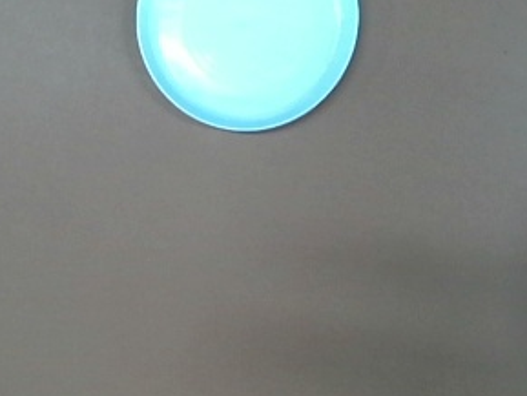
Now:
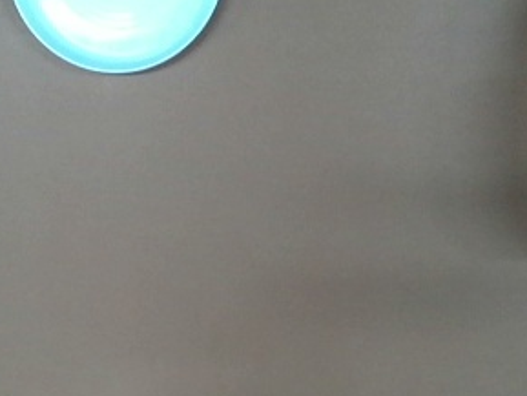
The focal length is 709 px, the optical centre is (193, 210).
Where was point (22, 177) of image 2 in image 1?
[107, 212]
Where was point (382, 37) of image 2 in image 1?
[494, 143]
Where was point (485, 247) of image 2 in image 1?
out of view
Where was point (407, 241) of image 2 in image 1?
[480, 350]
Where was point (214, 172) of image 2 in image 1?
[299, 244]
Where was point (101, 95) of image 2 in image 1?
[202, 147]
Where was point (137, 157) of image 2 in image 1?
[226, 215]
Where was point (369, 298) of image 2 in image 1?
out of view
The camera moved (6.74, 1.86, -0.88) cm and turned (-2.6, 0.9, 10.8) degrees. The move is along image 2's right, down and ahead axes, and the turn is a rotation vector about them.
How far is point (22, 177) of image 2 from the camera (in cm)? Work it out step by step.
In image 1: (107, 212)
Lens distortion: small
Without the rotation = (107, 212) rotated by (2.6, -0.9, -10.8) degrees = (95, 197)
Disparity in x = 95 − 22 = 73 px
Pixels from centre = 95 − 193 = -98 px
Depth = (focal length × move right − pixels from centre × move ahead) ÷ disparity = (709 × 6.74 − (-98) × (-0.88)) ÷ 73 = (4778.66 − 86.24) ÷ 73 = 4692.42 ÷ 73 = 64.3 cm
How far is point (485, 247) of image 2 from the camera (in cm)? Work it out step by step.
In image 1: out of view, so can't triangulate
Estimated depth ≈ 64.0 cm
